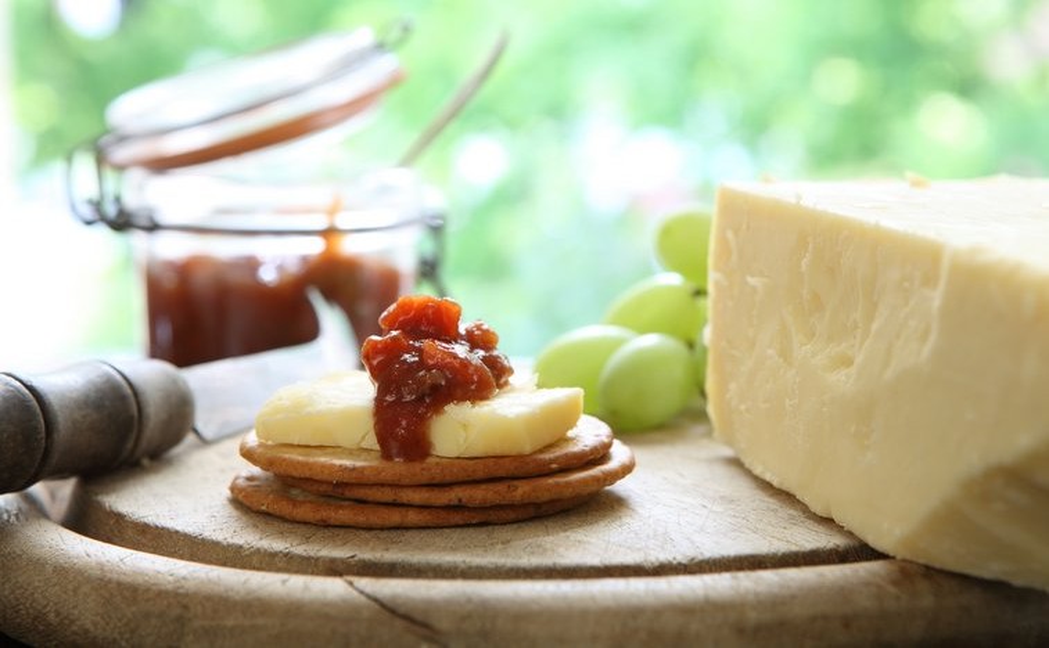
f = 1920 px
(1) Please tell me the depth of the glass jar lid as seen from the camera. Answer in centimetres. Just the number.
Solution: 51.2
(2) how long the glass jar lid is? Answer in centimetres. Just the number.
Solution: 8.5
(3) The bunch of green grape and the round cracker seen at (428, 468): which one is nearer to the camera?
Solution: round cracker
